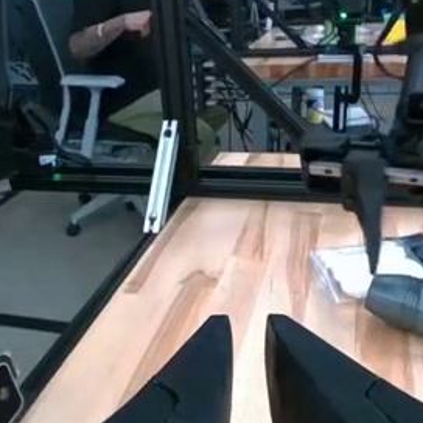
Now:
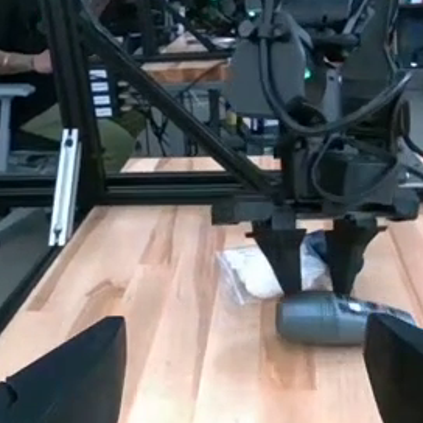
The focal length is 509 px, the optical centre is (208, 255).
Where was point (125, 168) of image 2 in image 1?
[216, 161]
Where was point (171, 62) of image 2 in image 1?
[259, 58]
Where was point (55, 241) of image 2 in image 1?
[149, 228]
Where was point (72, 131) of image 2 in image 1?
[171, 122]
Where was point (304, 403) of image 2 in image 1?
hidden
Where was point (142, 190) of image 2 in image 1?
[233, 183]
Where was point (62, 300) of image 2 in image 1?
[157, 286]
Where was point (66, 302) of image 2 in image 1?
[160, 288]
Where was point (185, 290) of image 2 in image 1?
[278, 284]
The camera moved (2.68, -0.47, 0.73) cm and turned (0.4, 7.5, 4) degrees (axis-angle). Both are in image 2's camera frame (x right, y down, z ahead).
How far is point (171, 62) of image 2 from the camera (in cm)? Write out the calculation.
Same point in image 1: (259, 58)
Lens distortion: small
Without the rotation = (259, 58) rotated by (-0.4, -7.5, -4) degrees = (179, 62)
Shift in x = 179 − 171 = 8 px, too small to triangulate
Depth ≈ 164.0 cm
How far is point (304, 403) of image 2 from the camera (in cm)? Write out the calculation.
Same point in image 1: hidden, so can't triangulate
Depth ≈ 36.1 cm
